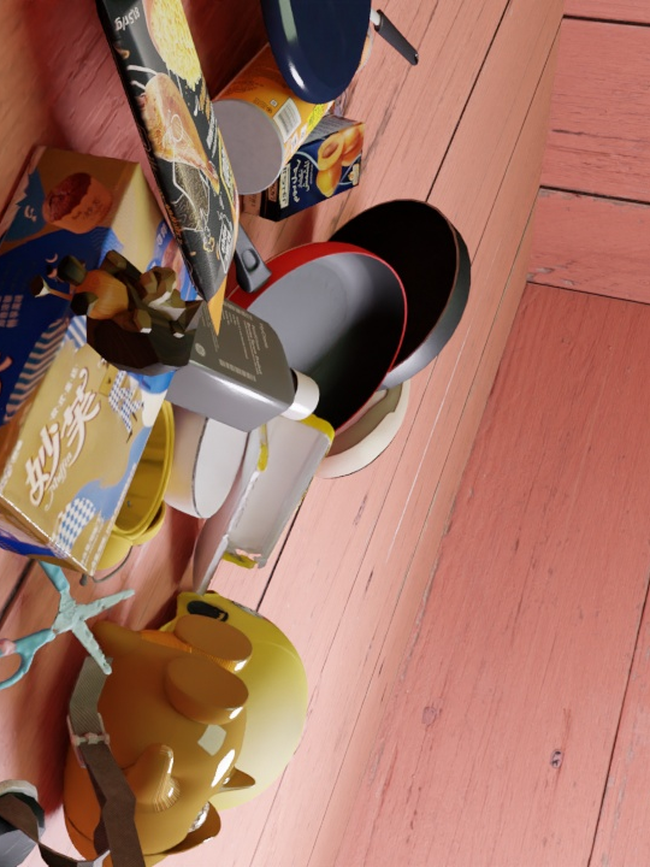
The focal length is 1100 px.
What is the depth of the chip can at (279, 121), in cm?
88.2
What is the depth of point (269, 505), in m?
0.95
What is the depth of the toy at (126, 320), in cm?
55.7
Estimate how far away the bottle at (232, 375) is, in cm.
81.5
